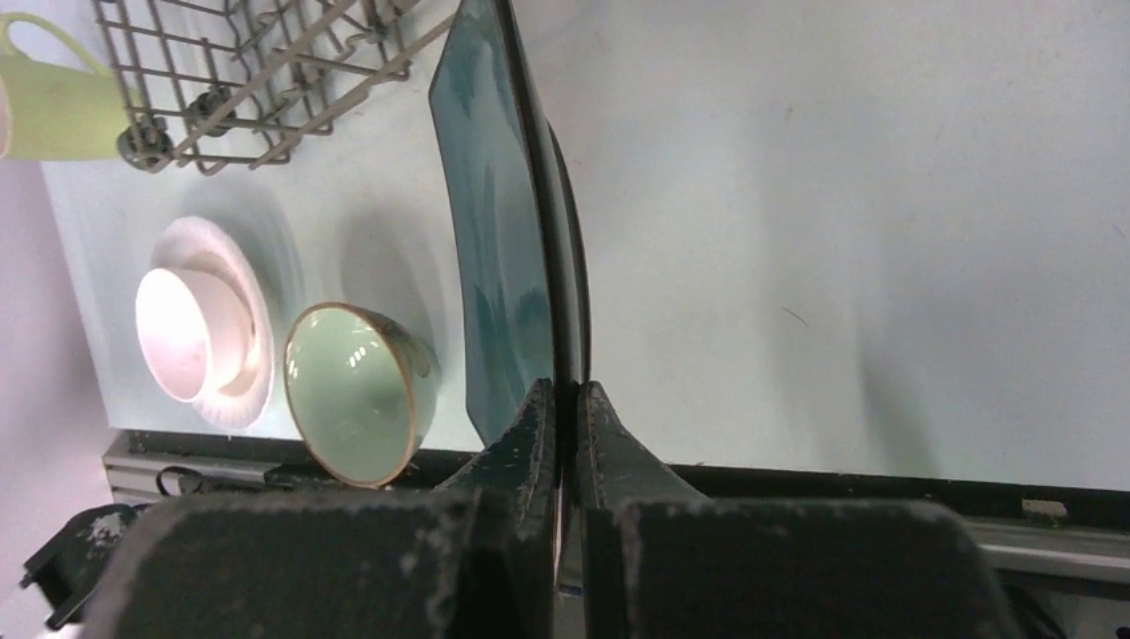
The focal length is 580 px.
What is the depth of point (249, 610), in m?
0.030
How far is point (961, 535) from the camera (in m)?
0.033
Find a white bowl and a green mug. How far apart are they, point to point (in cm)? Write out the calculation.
White bowl: pixel (189, 312), depth ≈ 47.6 cm
Green mug: pixel (64, 123), depth ≈ 47.8 cm
Offset in the image plane ≈ 19.2 cm
Depth offset = 47.8 - 47.6 = 0.2 cm
Distance = √(offset in the image plane² + depth offset²) = √(19.2² + 0.2²) = 19.2 cm
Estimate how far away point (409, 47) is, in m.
0.352
